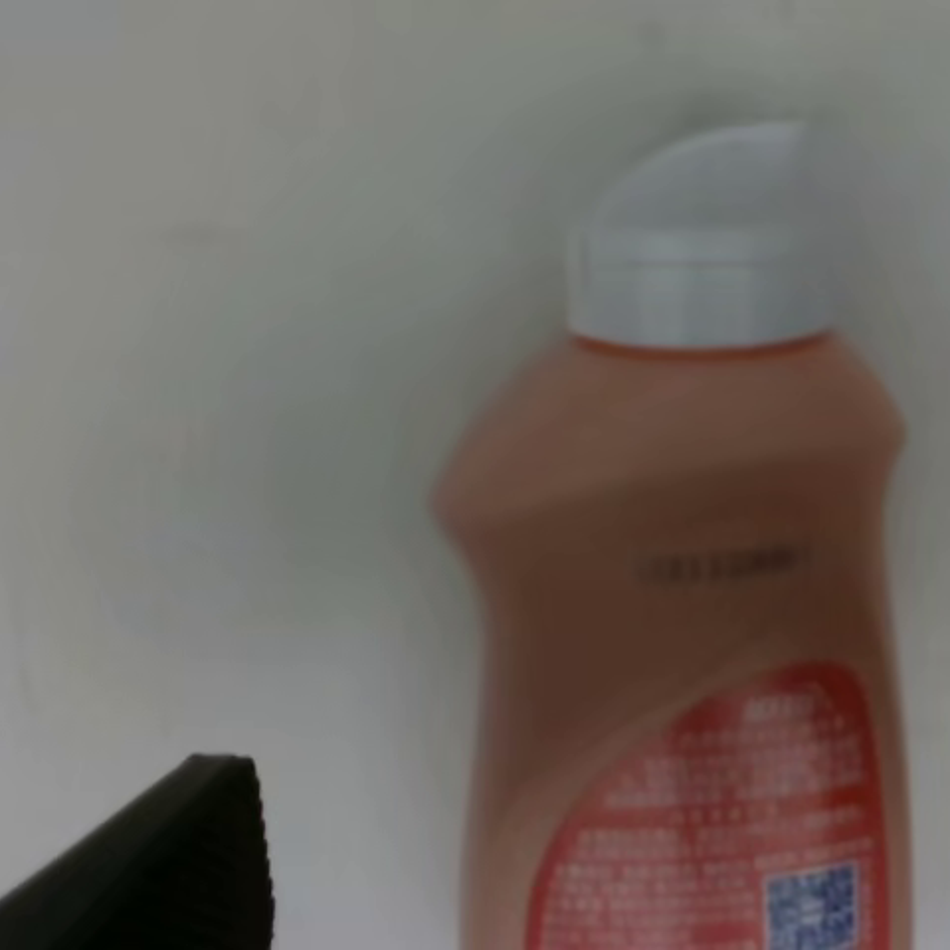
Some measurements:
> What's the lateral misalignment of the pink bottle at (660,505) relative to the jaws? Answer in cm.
left: 0.1 cm
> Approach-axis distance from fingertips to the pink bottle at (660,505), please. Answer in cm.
~1.0 cm
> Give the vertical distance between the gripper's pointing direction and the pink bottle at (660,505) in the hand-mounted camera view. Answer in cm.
up: 2.6 cm
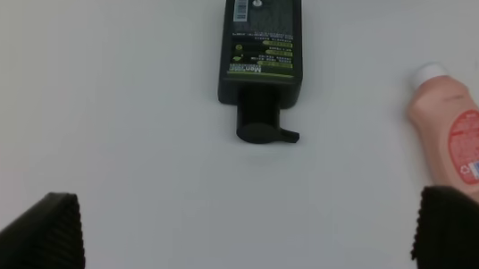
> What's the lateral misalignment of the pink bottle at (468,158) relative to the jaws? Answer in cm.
right: 15.9 cm
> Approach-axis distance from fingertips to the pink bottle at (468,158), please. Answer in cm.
~22.0 cm
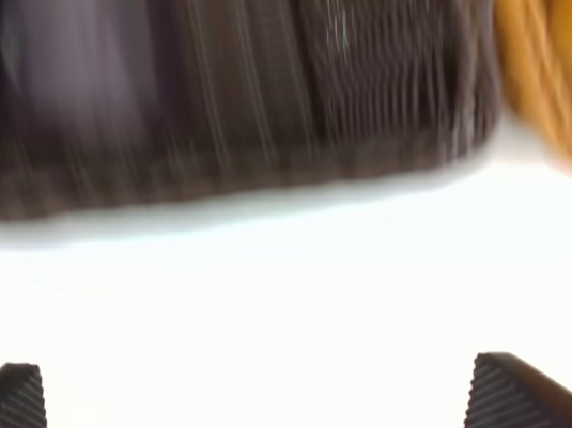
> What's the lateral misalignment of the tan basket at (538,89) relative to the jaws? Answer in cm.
right: 10.7 cm
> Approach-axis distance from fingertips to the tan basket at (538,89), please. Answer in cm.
~14.0 cm
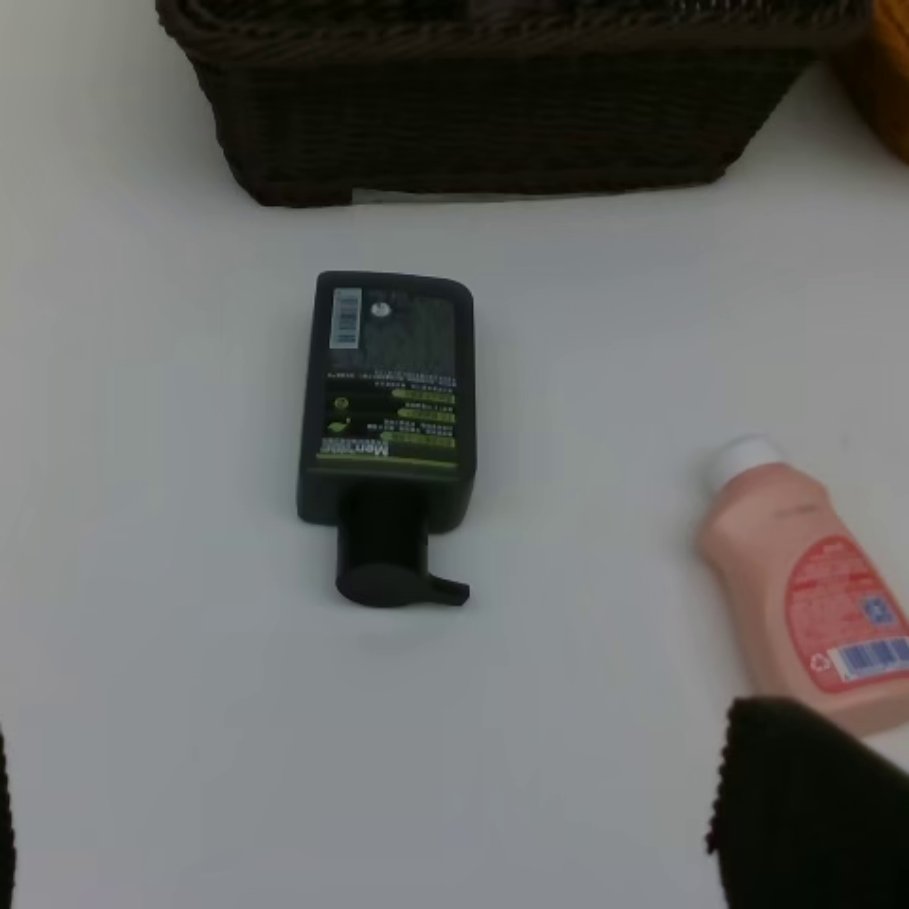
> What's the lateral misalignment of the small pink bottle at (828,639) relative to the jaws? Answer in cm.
right: 15.9 cm
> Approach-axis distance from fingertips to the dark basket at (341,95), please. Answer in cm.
~38.8 cm
